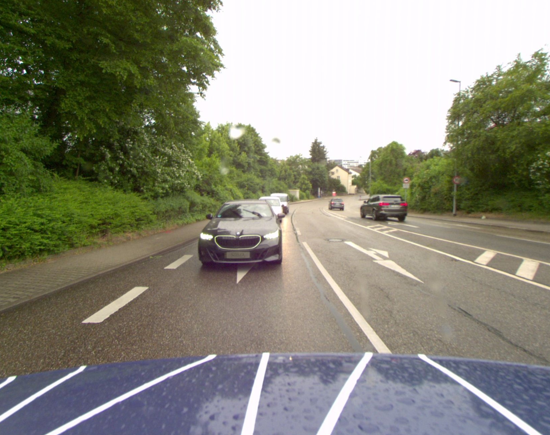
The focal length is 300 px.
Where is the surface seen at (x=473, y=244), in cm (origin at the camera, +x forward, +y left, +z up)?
(1059, -672, -91)

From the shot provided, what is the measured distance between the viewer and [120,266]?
719 cm

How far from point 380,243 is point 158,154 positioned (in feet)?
35.3

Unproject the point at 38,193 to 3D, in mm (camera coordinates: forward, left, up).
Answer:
(7828, 6271, 632)

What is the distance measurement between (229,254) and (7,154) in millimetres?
5292

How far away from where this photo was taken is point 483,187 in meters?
21.9

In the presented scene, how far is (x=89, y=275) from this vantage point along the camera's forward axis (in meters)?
6.42

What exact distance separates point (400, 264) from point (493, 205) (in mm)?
16978

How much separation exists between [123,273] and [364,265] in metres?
5.60

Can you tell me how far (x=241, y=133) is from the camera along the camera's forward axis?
51107 mm

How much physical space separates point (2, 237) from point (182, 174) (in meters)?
9.70

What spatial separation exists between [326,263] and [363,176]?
6459 cm

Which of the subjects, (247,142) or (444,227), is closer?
(444,227)

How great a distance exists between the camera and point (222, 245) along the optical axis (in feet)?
20.4

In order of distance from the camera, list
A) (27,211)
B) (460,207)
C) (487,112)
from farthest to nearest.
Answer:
(460,207) > (487,112) > (27,211)

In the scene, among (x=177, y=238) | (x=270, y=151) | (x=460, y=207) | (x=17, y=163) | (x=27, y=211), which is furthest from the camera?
(x=270, y=151)

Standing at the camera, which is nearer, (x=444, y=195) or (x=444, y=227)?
(x=444, y=227)

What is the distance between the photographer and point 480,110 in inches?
748

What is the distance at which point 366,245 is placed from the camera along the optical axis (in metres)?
10.3

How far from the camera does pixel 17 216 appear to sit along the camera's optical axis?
6.34 meters

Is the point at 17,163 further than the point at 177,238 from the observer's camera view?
No

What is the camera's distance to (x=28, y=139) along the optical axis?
687 cm

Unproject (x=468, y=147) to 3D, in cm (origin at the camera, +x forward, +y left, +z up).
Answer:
(1879, -1182, 430)
